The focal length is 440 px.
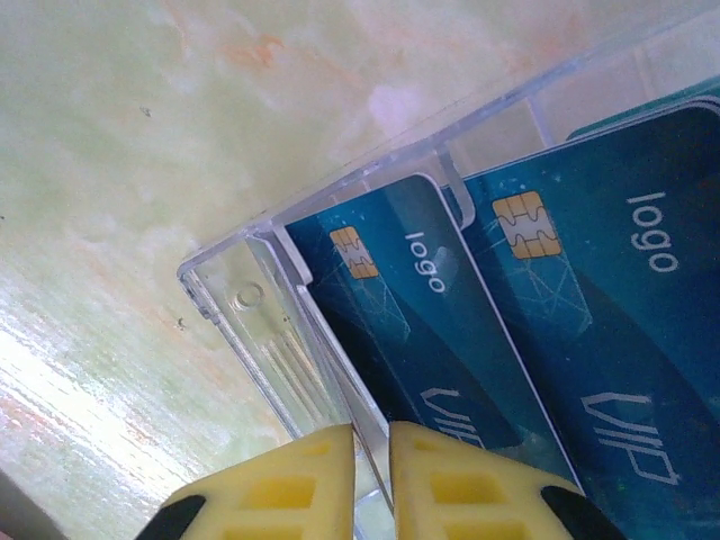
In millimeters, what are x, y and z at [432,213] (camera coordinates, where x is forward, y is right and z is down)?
(67, 11, -9)

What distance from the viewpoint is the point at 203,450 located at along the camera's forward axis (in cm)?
13.7

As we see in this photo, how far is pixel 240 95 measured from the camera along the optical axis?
0.122 m

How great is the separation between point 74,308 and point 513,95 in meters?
0.146

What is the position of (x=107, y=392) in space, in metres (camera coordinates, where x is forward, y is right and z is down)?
(0.128, -0.076, 0.036)

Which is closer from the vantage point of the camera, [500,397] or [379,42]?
[500,397]

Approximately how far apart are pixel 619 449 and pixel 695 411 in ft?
0.056

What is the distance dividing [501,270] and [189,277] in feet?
0.299

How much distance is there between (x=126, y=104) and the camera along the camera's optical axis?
4.60 inches

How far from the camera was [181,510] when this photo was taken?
0.060 m

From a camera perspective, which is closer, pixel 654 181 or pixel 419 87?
pixel 654 181

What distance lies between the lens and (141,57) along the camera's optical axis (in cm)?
11.6

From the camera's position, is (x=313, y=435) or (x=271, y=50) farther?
(x=271, y=50)

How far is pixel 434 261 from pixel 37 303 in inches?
4.47

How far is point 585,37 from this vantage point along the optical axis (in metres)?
0.140

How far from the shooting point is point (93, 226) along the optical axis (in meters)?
0.120

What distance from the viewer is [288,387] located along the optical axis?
14.0 centimetres
